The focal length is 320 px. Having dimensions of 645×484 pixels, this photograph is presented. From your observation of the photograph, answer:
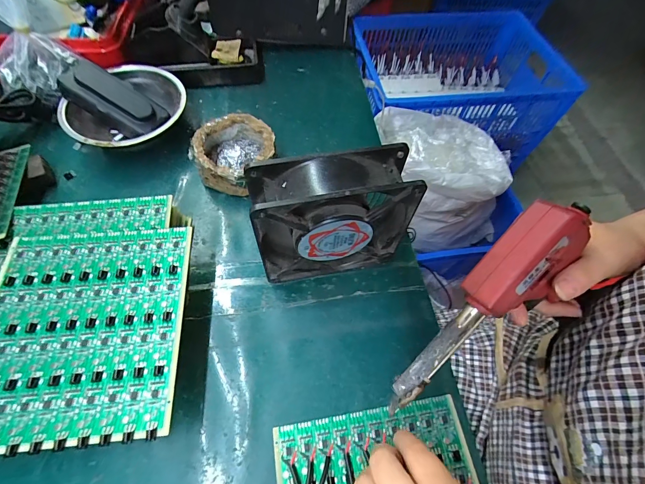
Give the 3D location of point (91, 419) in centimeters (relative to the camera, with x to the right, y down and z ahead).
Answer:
(-14.8, 11.4, 20.4)

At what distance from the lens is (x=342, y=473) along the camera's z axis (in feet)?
0.757

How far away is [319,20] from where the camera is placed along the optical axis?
432mm

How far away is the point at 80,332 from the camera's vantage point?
0.752 ft

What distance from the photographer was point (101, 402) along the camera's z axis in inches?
8.22

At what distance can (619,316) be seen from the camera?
0.710 feet

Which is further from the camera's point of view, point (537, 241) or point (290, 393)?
point (290, 393)

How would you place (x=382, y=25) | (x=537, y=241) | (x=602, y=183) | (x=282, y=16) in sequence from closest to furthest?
(x=537, y=241) → (x=282, y=16) → (x=382, y=25) → (x=602, y=183)

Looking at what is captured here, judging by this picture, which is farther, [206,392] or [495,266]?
[206,392]

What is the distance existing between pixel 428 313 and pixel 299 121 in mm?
274

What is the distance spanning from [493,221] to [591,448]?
1.037m

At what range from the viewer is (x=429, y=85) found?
1.366 m

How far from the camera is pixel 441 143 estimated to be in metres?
0.818

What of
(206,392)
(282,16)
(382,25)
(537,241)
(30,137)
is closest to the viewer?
(537,241)

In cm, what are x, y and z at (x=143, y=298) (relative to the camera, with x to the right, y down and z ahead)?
(-13.6, 4.3, 24.3)

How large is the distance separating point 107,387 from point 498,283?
26.6 cm

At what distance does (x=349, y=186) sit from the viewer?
21.1 centimetres

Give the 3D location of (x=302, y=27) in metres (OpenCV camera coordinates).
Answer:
(-0.026, -0.292, 0.435)

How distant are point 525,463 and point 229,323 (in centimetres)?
29.4

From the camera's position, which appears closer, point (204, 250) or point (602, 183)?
point (204, 250)

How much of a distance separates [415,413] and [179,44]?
44.6cm

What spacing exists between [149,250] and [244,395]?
14.0 cm

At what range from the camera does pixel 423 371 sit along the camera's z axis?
0.727ft
